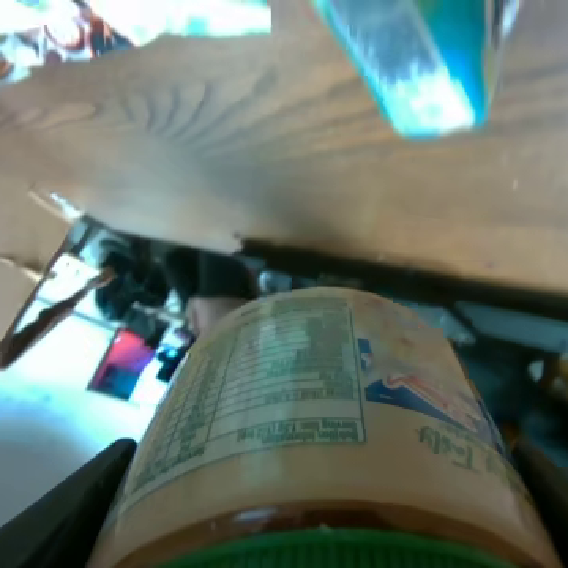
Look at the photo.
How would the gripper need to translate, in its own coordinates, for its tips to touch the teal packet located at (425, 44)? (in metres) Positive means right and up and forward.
+0.017, +0.072, +0.038

